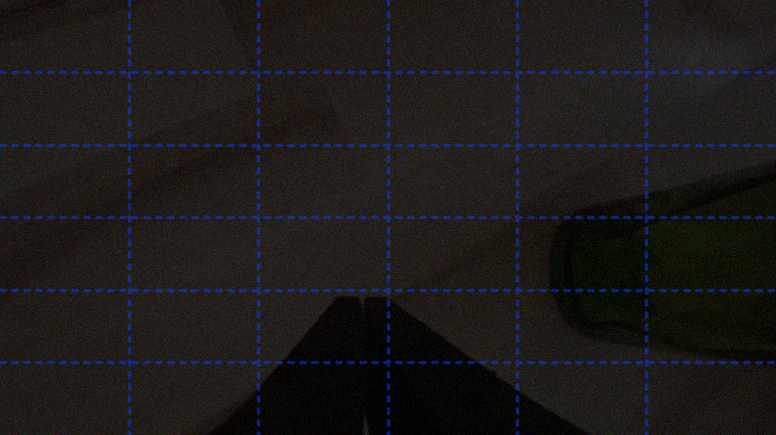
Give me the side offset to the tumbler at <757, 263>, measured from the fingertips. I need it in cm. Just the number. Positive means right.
+13.7
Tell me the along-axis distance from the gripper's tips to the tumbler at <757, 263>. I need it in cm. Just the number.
9.4
